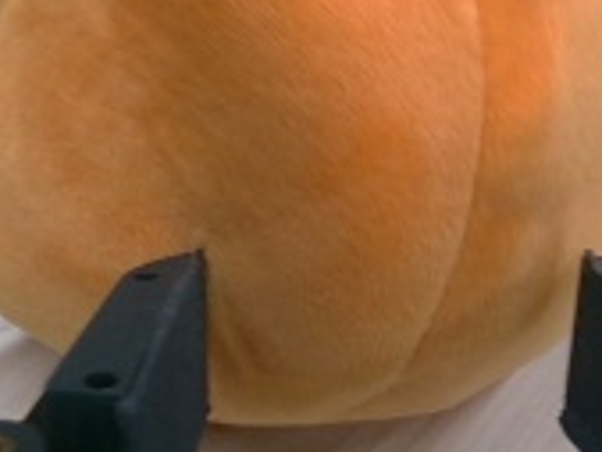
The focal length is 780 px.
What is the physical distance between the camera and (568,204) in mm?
98

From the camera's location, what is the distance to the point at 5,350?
0.533ft

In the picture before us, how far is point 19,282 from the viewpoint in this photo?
0.114 m

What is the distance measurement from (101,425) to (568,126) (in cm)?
7.6

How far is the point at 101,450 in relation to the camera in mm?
68

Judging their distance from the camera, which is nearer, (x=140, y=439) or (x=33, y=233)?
(x=140, y=439)

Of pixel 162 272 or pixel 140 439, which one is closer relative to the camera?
pixel 140 439

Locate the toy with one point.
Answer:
(354, 119)

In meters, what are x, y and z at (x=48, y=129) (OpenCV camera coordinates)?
(-0.036, -0.014, 0.114)

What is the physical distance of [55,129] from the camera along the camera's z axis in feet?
0.372

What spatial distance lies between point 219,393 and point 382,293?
28mm

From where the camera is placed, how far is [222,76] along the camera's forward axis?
0.342 feet

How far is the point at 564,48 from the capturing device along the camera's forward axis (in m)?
0.098

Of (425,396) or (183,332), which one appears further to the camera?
(425,396)

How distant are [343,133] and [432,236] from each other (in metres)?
0.019

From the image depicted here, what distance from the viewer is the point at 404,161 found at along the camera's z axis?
4.06 inches

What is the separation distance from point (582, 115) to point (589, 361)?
34 millimetres

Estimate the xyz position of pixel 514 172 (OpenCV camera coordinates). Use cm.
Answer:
(3.0, -0.7, 10.8)
